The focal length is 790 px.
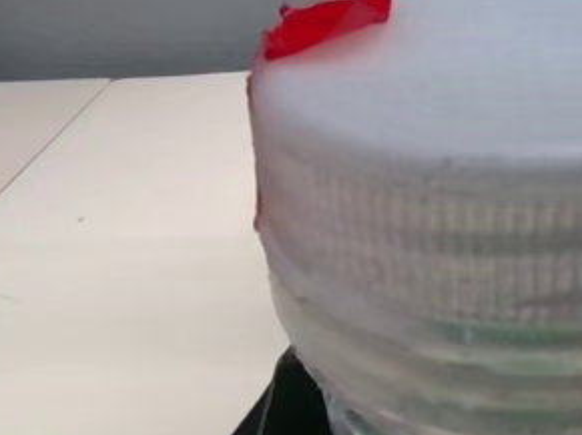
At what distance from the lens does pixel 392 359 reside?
0.054 metres

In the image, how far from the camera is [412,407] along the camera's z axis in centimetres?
5.5

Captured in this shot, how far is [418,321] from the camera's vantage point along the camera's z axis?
5.2 centimetres

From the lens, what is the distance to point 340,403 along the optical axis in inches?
2.37
